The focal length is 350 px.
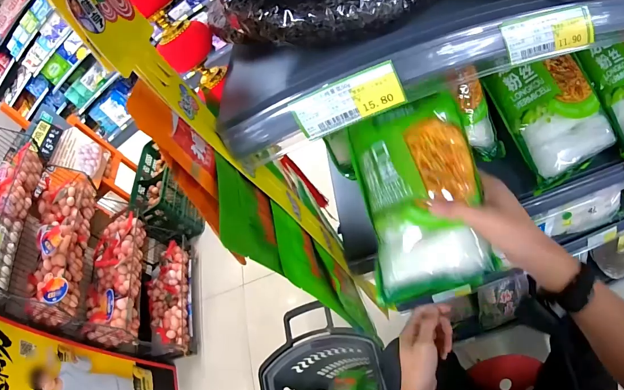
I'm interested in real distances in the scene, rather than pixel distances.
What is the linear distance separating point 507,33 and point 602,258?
0.934m

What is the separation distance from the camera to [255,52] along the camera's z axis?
1.150 ft

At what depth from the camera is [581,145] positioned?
383mm

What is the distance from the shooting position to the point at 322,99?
0.266 m

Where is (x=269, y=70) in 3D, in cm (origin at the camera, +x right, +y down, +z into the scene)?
(-4.2, -11.8, 31.6)

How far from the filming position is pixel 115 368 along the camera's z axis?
121.8 centimetres

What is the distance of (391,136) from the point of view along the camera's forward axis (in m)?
0.373

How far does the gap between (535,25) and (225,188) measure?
27.7cm

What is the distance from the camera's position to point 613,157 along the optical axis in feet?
1.238

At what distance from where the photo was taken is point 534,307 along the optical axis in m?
0.310

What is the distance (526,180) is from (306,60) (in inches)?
14.97

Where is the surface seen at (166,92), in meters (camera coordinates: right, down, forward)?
(-0.110, -0.080, 0.241)

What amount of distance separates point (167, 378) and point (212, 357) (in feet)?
0.985

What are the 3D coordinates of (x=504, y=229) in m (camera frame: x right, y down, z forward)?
(0.186, 0.029, 0.301)

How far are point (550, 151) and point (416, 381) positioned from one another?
36.2cm

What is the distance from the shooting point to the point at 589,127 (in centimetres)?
37.9

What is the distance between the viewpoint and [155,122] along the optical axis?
21.7 centimetres
